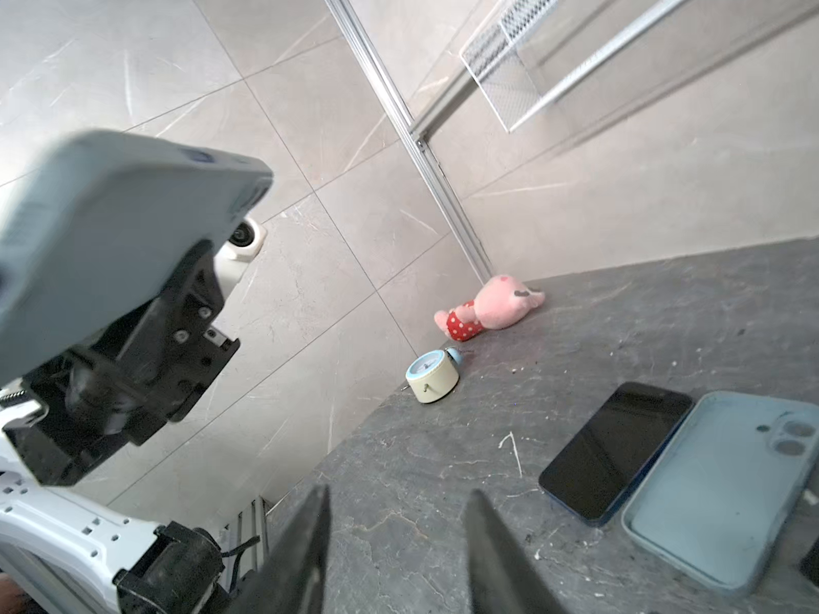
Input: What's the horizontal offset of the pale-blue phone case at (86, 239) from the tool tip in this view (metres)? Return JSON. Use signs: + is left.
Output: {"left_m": 0.071}
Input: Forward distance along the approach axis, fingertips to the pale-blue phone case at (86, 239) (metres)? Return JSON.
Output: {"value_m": 0.017}
